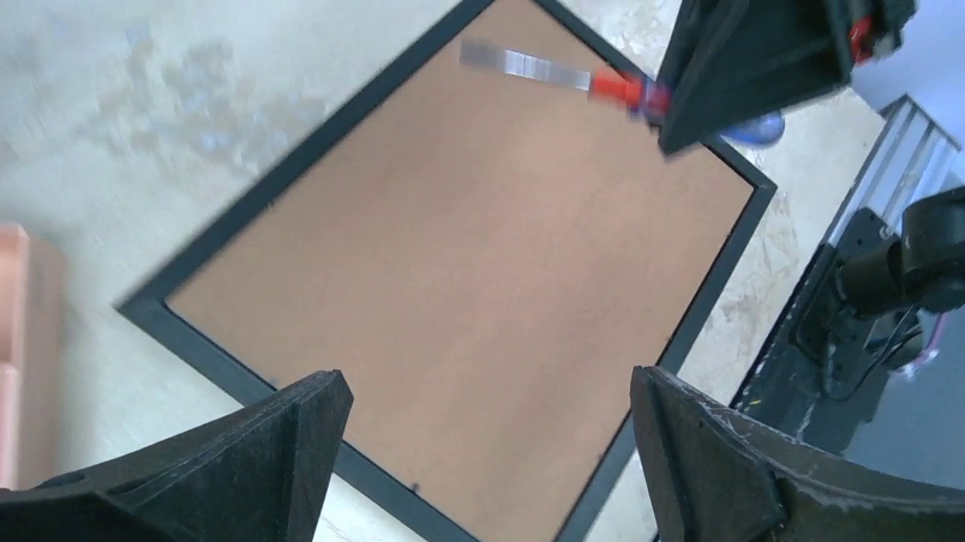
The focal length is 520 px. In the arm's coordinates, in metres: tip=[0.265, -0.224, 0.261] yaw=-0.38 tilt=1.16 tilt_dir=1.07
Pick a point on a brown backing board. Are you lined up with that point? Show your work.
Brown backing board: pixel (450, 269)
Where the gripper would land if it went straight down: (417, 427)
Offset right in the image ≈ 0.018 m
Offset up in the image ≈ 0.118 m
Image right, in the arm's axes = (cos(yaw), sin(yaw)) = (cos(-0.38), sin(-0.38)) = (0.929, -0.371)
Image up, in the arm's axes = (-sin(yaw), cos(yaw)) = (0.371, 0.929)
Move = offset right × image right + offset up × image up = 0.018 × (0.929, -0.371) + 0.118 × (0.371, 0.929) = (0.060, 0.103) m
Goal = tip + move = (0.265, -0.224) + (0.060, 0.103) = (0.325, -0.121) m
Distance to move = √(0.060² + 0.103²) = 0.119 m
Lined up (within 0.02 m)? 0.119 ≥ 0.02, so no
